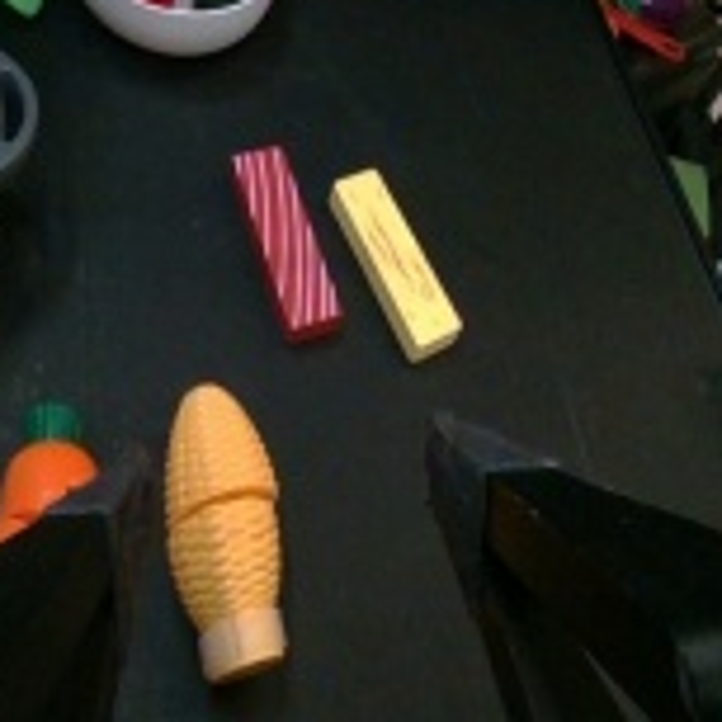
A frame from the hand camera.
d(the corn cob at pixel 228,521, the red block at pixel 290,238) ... 4.7 in
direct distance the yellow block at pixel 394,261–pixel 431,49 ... 5.4 in
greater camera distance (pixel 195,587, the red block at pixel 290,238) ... the red block at pixel 290,238
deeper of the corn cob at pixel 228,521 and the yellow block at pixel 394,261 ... the yellow block
